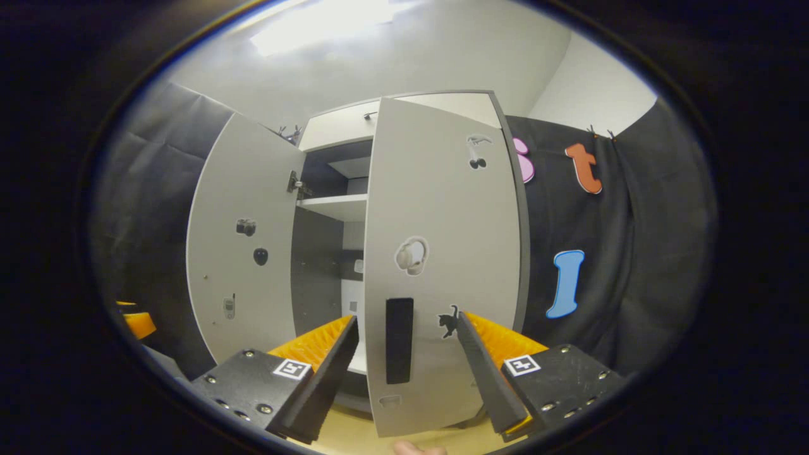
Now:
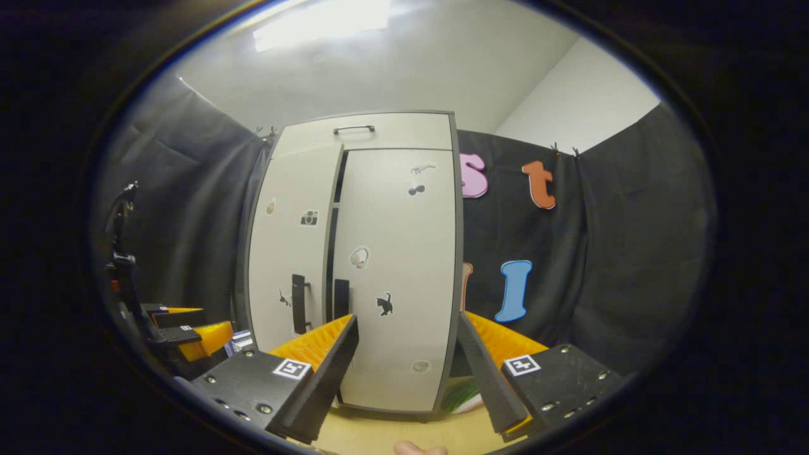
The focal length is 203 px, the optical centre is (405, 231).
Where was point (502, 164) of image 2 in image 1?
[545, 147]
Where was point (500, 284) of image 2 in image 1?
[553, 277]
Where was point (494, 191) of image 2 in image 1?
[541, 176]
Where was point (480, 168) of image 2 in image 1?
[524, 152]
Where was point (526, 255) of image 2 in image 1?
[578, 244]
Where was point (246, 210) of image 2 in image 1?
hidden
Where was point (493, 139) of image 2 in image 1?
[531, 123]
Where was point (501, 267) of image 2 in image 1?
[554, 259]
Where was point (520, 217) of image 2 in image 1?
[569, 203]
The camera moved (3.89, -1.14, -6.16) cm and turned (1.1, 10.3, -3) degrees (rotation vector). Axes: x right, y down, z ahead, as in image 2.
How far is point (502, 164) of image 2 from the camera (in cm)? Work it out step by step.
In image 1: (545, 147)
Lens distortion: too large to triangulate
Estimated depth ~ 78.3 cm
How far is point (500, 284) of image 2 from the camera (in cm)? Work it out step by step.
In image 1: (553, 277)
Lens distortion: too large to triangulate
Estimated depth ~ 74.6 cm
